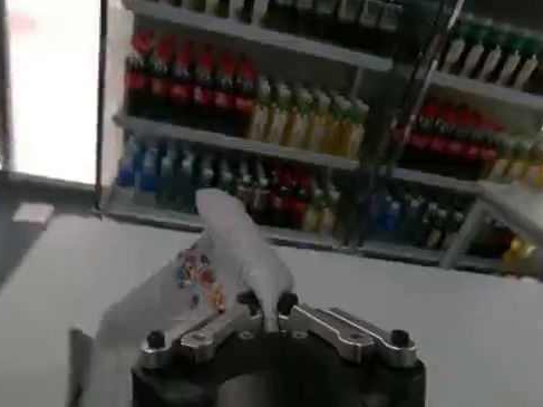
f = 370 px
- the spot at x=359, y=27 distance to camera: 1.25 meters.
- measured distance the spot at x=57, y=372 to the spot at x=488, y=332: 0.58 meters.
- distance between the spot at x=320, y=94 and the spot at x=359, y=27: 0.24 meters.
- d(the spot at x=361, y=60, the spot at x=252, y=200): 0.61 meters.
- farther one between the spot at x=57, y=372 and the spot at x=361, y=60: The spot at x=361, y=60.
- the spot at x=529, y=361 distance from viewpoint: 0.54 meters.
